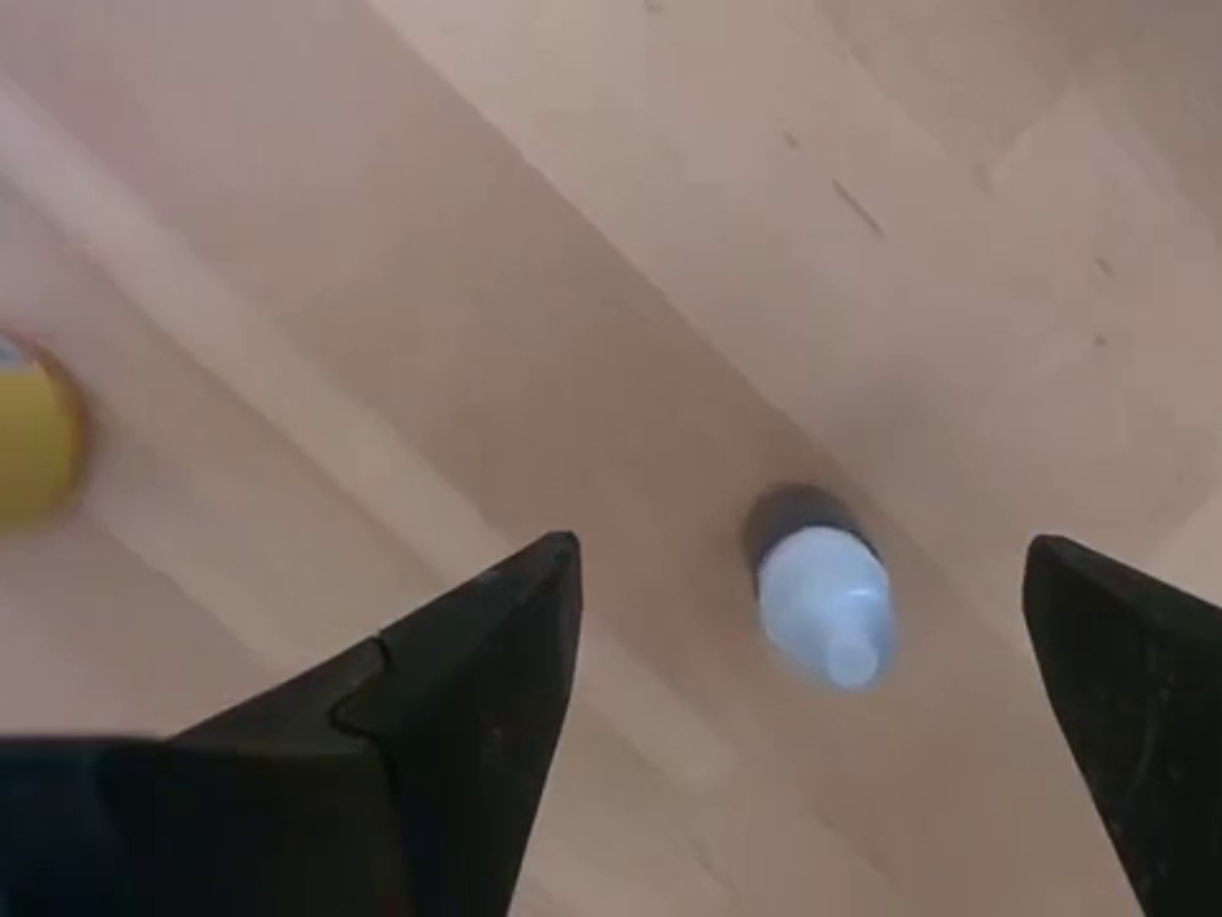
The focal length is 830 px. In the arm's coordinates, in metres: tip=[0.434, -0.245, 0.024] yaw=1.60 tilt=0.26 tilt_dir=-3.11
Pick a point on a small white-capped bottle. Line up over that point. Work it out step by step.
Small white-capped bottle: pixel (818, 569)
Where the gripper would land: (803, 598)
Gap right in the image ≈ 0.002 m
Gap up in the image ≈ 0.003 m
Image right, in the arm's axes = (cos(yaw), sin(yaw)) = (cos(1.60), sin(1.60)) = (-0.029, 1.000)
Image up, in the arm's axes = (-sin(yaw), cos(yaw)) = (-1.000, -0.029)
Move = gap right × image right + gap up × image up = 0.002 × (-0.029, 1.000) + 0.003 × (-1.000, -0.029) = (-0.003, 0.002) m
Goal = tip + move = (0.434, -0.245) + (-0.003, 0.002) = (0.431, -0.243) m
Distance to move = √((-0.003)² + 0.002²) = 0.004 m
Already lined up (within 0.02 m)? 0.004 < 0.02, so yes
